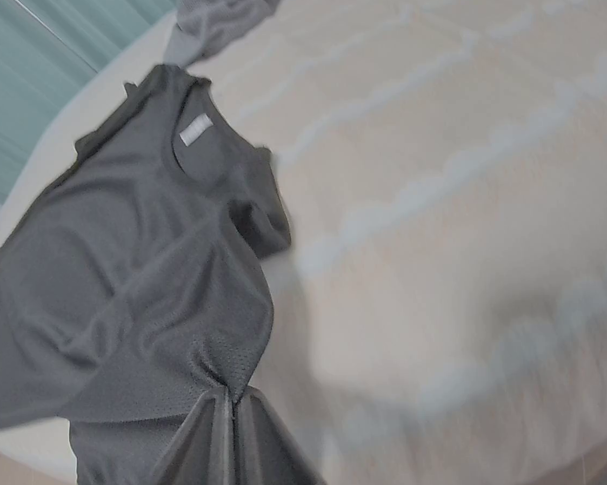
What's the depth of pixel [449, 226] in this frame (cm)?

Roughly 11.9 centimetres.

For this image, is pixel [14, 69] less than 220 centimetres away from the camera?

yes

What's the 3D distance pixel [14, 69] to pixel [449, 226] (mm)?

My estimate is 2108 millimetres.

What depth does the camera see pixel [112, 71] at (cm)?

That's 75.8 centimetres.

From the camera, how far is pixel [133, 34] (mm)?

The depth is 1083 millimetres.

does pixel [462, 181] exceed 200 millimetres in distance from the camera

no

